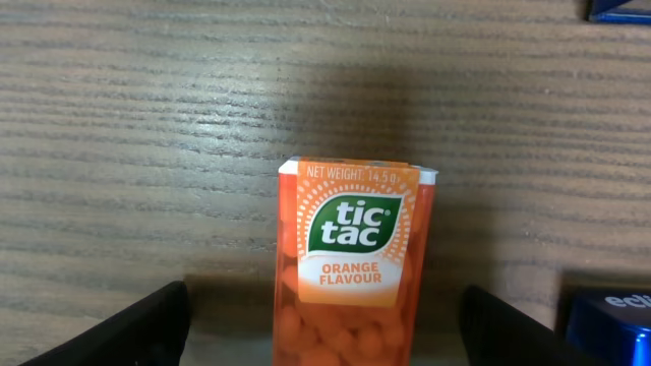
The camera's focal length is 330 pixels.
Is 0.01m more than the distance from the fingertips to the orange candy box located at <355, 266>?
No.
